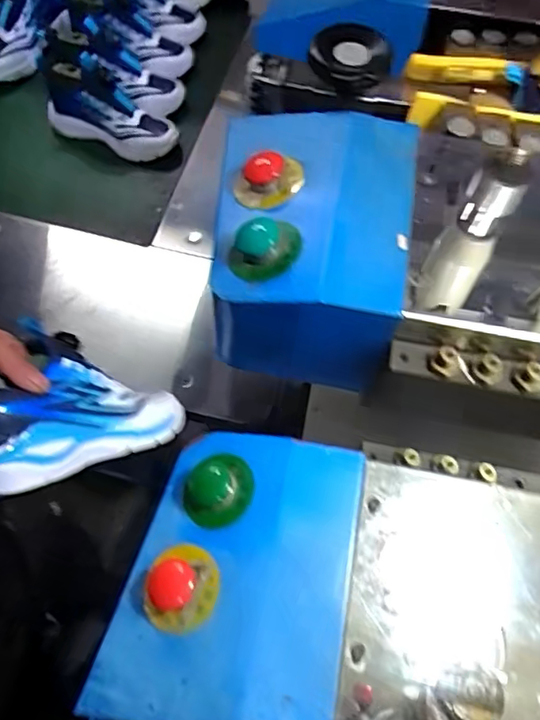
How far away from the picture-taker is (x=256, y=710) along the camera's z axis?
35.4 centimetres

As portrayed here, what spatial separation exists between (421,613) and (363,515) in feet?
0.250

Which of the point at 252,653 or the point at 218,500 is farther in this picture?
the point at 218,500

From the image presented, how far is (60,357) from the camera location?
49.5cm

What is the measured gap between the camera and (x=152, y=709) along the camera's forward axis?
36.6cm

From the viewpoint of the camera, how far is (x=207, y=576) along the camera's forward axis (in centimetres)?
39.5

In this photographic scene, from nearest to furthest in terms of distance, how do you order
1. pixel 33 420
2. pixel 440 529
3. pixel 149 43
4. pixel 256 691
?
pixel 256 691
pixel 440 529
pixel 33 420
pixel 149 43

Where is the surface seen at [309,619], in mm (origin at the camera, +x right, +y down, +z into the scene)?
(27, 178, 379)

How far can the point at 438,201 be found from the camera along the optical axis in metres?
0.732

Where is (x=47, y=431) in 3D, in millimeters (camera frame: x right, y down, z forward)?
(-185, 59, 459)

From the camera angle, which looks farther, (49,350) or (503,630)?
(49,350)

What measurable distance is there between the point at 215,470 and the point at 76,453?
12.8cm

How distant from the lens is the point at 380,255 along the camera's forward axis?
413 millimetres

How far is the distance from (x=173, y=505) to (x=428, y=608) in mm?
202

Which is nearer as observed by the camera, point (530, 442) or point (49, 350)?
point (49, 350)

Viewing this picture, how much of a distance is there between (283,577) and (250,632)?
4.2 centimetres

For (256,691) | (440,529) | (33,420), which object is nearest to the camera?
(256,691)

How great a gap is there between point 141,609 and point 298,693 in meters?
0.123

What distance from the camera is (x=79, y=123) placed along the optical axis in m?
0.901

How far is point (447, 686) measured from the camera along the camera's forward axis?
366 mm

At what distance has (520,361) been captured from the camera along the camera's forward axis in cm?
41.5

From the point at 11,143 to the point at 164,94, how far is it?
282mm

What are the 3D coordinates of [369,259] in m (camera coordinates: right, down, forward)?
(0.074, -0.075, 0.414)
